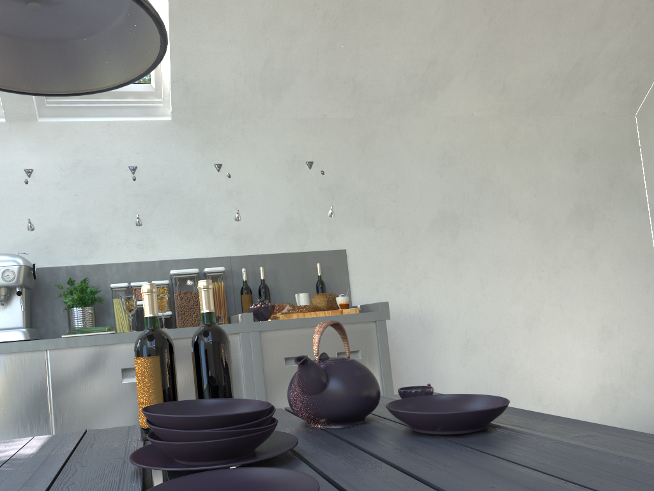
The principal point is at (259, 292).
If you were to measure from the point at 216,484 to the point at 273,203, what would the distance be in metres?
2.94

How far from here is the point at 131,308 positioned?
2.86 metres

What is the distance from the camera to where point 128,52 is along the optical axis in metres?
1.07

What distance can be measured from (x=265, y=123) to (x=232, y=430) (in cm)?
305

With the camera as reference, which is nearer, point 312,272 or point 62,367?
point 62,367

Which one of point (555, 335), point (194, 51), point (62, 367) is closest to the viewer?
point (62, 367)

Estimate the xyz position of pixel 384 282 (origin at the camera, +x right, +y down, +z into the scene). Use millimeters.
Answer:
(841, -73, 3700)

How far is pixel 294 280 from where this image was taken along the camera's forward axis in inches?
140

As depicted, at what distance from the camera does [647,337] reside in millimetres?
4064

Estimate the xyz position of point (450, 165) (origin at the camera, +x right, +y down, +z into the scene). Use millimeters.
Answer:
(1342, -880, 3864)

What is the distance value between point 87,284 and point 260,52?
1.71m

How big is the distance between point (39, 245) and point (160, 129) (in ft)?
3.38

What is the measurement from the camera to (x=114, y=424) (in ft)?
9.11

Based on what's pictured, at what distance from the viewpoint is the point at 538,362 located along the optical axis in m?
3.87

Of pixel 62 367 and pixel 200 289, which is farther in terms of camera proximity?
pixel 62 367

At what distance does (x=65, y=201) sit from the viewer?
3343mm

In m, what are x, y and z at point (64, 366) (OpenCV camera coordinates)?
(-0.96, 0.36, 2.75)

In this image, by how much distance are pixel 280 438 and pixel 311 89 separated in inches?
118

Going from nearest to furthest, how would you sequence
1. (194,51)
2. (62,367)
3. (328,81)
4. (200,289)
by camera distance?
(200,289) < (62,367) < (194,51) < (328,81)

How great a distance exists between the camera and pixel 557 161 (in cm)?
403

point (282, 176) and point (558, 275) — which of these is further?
point (558, 275)

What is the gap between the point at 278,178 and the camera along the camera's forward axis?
3613 mm

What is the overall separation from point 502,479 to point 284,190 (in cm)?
302
